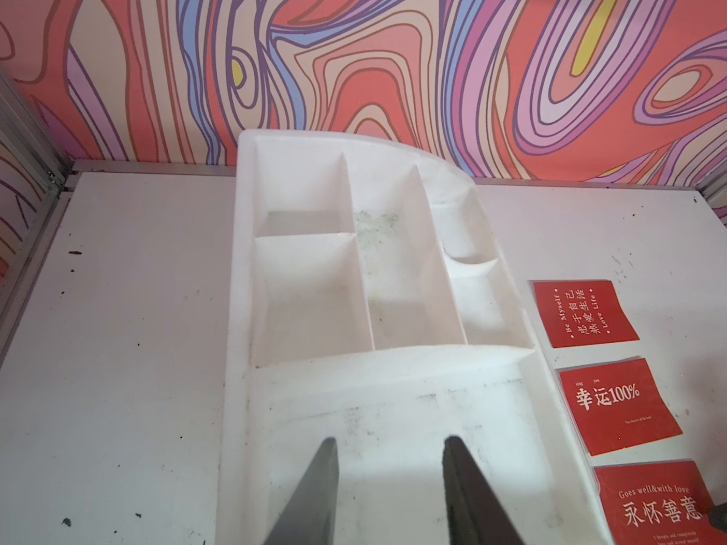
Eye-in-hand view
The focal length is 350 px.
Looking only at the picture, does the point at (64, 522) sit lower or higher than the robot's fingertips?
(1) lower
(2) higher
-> (1) lower
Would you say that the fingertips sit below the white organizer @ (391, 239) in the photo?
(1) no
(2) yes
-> (2) yes
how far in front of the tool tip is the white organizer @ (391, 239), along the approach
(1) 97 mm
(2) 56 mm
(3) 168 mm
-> (3) 168 mm
